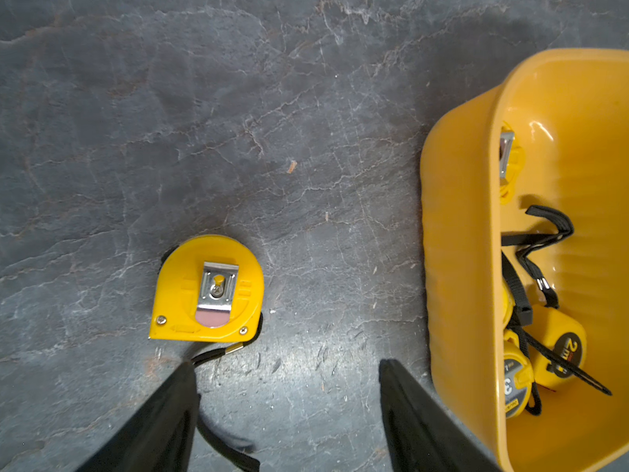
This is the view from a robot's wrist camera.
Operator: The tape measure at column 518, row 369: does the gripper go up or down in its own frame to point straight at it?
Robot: Down.
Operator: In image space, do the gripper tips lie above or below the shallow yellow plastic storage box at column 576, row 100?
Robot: Below.
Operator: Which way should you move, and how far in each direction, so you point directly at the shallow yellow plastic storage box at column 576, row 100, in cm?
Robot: 21.1 cm right, 8.0 cm up.
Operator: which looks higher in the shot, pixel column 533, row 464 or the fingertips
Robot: The fingertips.
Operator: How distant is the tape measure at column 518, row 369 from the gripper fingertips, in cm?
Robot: 20.1 cm.
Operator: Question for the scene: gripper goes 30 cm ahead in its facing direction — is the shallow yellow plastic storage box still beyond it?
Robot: No.
